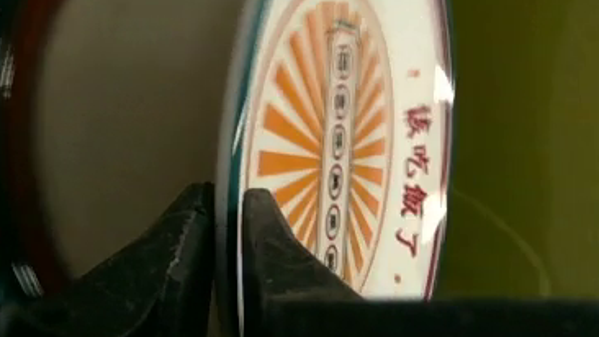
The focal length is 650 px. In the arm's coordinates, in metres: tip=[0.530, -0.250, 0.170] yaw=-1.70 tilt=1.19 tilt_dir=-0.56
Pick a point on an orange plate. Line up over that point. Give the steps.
Orange plate: at (346, 107)
Going straight down, the gripper lands at: (126, 201)
Offset right in the picture ~ 0.064 m
Offset up in the picture ~ 0.030 m
Picture right, in the arm's axes = (cos(yaw), sin(yaw)) = (cos(-1.70), sin(-1.70)) = (-0.129, -0.992)
Picture up, in the arm's axes = (-sin(yaw), cos(yaw)) = (0.992, -0.129)
Move = offset right * picture right + offset up * picture up = 0.064 * (-0.129, -0.992) + 0.030 * (0.992, -0.129) = (0.022, -0.067) m
New position = tip + move = (0.530, -0.250) + (0.022, -0.067) = (0.552, -0.317) m
Distance to move = sqrt(0.022**2 + (-0.067)**2) = 0.071 m
Lined up already (within 0.02 m)? 0.071 >= 0.02, so no
